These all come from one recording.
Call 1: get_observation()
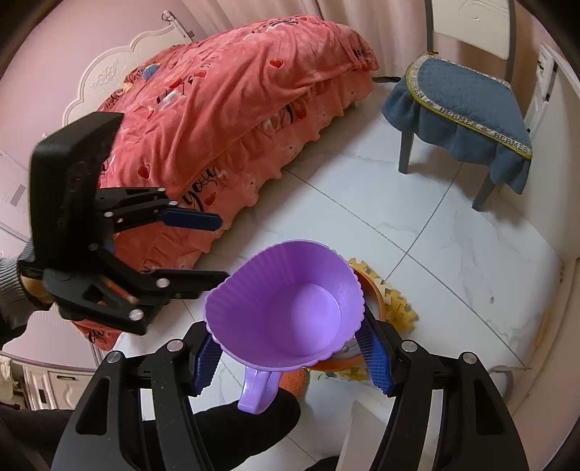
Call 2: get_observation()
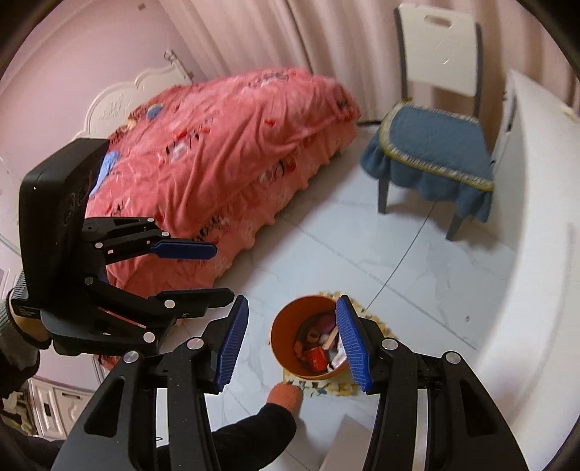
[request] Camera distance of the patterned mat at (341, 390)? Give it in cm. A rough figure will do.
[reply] 64
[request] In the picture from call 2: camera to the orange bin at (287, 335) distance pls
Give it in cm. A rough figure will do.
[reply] 65
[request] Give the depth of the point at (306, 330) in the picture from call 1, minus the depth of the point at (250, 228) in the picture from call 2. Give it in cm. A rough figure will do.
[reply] -89
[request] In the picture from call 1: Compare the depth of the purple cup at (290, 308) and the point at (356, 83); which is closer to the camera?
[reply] purple cup at (290, 308)
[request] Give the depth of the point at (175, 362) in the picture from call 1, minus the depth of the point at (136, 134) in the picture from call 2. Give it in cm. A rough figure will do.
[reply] -142
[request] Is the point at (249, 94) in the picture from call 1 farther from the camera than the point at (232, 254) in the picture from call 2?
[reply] No.
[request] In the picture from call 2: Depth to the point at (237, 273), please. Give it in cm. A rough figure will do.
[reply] 108
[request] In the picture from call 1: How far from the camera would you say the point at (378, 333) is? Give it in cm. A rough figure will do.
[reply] 9
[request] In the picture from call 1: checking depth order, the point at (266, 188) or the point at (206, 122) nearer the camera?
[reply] point at (206, 122)
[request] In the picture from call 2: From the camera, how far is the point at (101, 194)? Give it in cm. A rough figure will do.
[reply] 104
